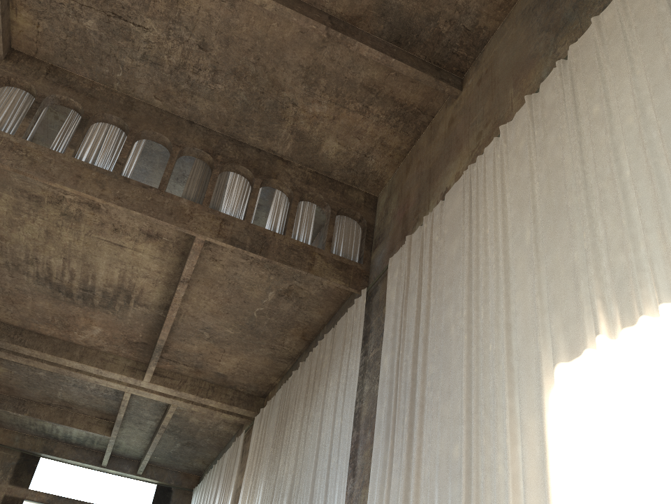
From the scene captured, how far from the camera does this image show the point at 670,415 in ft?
14.8

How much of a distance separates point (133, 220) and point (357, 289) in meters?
4.77

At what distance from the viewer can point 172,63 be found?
1241 centimetres

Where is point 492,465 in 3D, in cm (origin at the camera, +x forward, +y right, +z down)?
(630, 168, 225)

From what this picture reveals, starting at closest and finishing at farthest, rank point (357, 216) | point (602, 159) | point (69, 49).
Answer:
point (602, 159) → point (69, 49) → point (357, 216)

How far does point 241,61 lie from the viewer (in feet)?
40.0

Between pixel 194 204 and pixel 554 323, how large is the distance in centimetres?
796

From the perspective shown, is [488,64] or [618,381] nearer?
[618,381]

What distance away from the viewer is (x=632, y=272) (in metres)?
5.43

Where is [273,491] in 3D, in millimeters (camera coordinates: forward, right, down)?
(13466, -1426, 5465)

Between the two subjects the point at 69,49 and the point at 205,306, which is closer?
the point at 69,49

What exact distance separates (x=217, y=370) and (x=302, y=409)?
4.70 meters

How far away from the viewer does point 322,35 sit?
11.2 meters

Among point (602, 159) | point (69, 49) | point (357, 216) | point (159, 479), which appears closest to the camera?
point (602, 159)

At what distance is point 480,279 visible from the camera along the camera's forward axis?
8.10 m

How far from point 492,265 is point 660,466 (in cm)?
378

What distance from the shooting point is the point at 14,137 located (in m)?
11.4

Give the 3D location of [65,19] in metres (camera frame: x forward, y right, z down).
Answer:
(11.95, -4.96, -4.21)

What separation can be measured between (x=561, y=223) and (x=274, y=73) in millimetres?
7256

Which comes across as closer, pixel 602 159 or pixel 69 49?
pixel 602 159

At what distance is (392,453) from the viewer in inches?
336

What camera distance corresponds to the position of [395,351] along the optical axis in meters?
9.88

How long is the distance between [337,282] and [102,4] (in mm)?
6579
